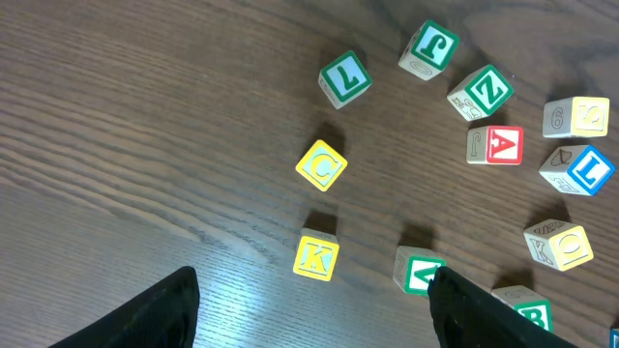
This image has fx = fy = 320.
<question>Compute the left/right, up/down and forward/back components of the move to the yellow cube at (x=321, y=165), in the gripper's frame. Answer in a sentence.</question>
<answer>It's 0.8 cm to the right, 2.7 cm down and 14.8 cm forward in the gripper's frame.</answer>
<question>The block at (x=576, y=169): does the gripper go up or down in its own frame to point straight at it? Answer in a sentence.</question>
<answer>In the tool frame, pointing straight at the block at (x=576, y=169) requires the gripper to move down.</answer>
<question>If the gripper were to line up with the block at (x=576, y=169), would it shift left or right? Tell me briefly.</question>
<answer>From what I can see, right.</answer>
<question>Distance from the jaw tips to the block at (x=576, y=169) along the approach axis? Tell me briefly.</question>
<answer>15.4 cm from the fingertips.</answer>
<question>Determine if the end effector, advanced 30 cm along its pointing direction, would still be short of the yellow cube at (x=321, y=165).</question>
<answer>No</answer>
